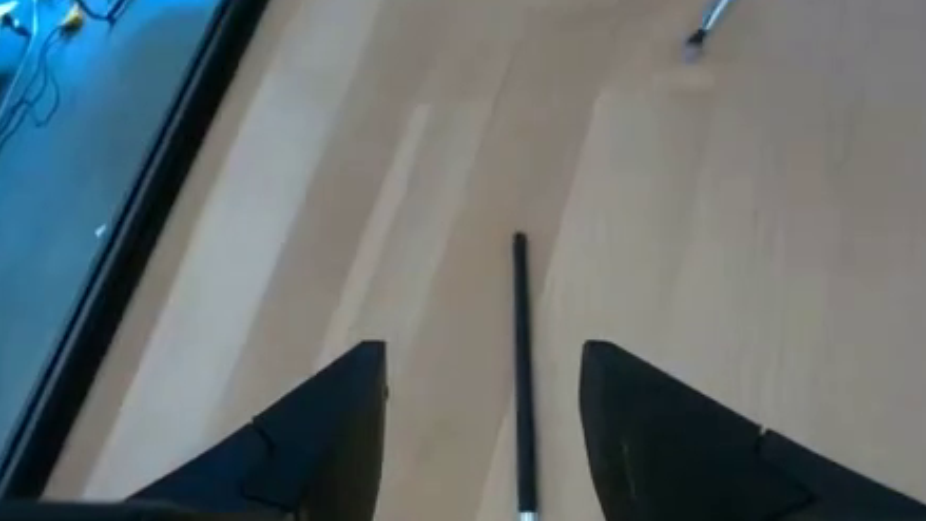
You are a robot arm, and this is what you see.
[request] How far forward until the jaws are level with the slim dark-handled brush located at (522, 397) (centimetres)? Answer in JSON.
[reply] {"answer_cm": 12.1}
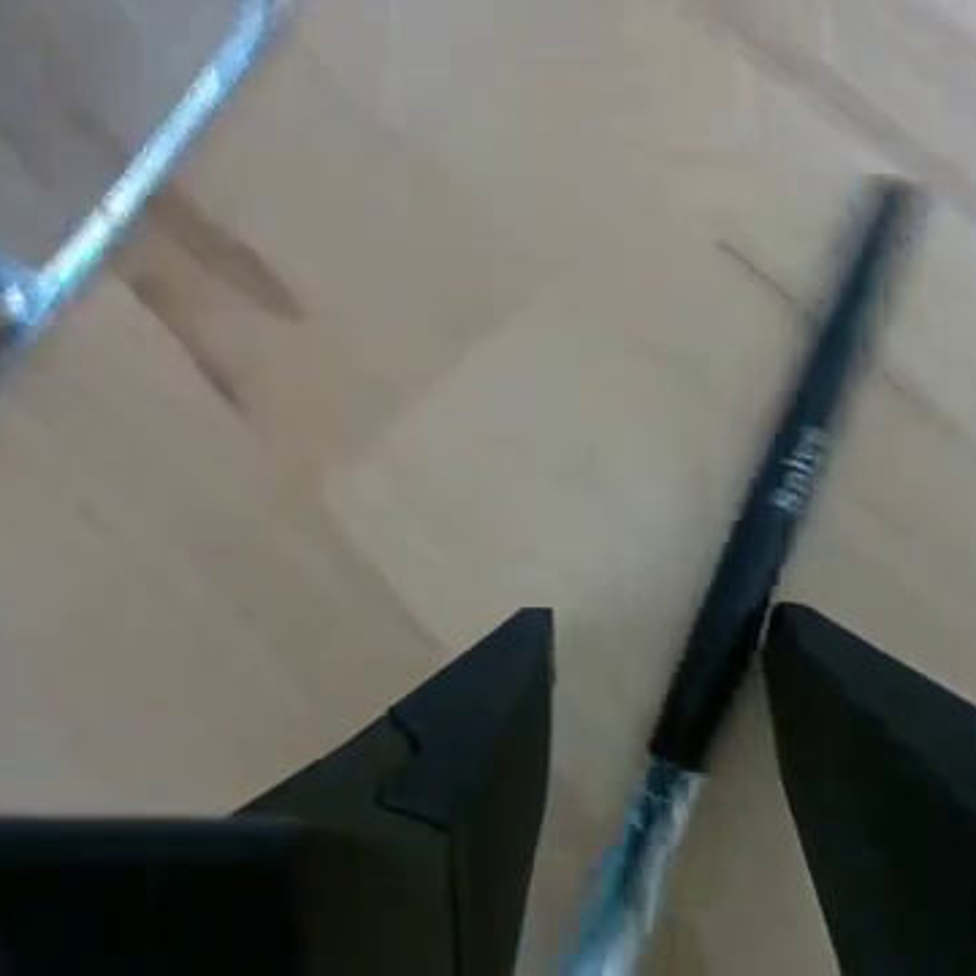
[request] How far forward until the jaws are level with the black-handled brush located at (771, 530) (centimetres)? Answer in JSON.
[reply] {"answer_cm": 1.0}
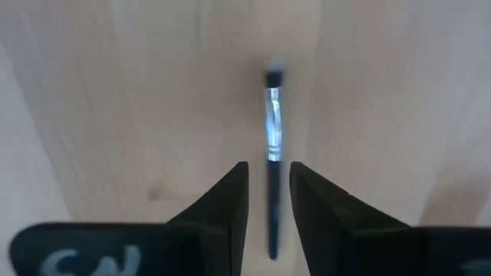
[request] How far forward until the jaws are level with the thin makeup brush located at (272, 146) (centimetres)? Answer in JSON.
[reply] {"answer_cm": 3.6}
